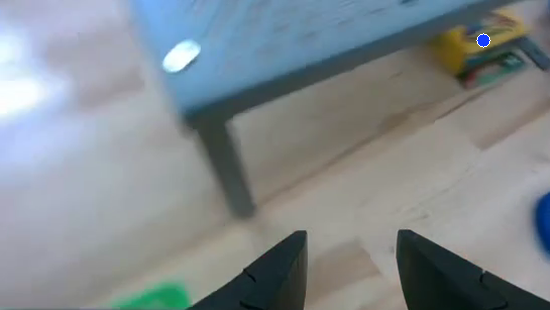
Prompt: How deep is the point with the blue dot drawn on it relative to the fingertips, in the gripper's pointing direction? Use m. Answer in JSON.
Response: {"estimate_m": 0.209}

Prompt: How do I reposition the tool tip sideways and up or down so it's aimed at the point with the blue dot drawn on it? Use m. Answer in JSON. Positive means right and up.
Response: {"right_m": 0.126, "up_m": 0.077}

